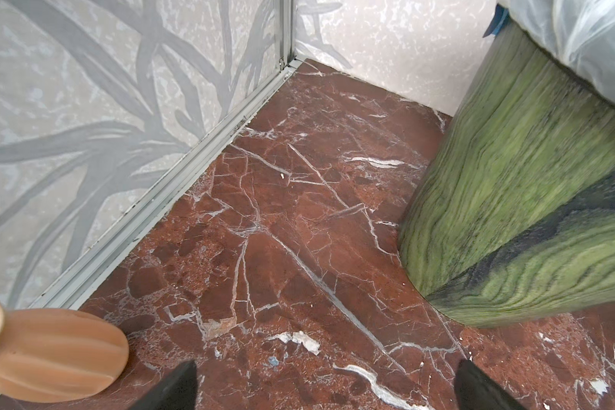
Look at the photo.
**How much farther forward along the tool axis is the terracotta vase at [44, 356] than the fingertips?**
For the fingertips to be even with the terracotta vase at [44, 356], the arm must advance 53 millimetres.

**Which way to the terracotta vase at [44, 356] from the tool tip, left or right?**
Relative to the end effector, the terracotta vase at [44, 356] falls on the left.

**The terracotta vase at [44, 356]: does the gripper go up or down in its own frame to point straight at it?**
To aim directly at the terracotta vase at [44, 356], the end effector must shift, in its own frame, down.

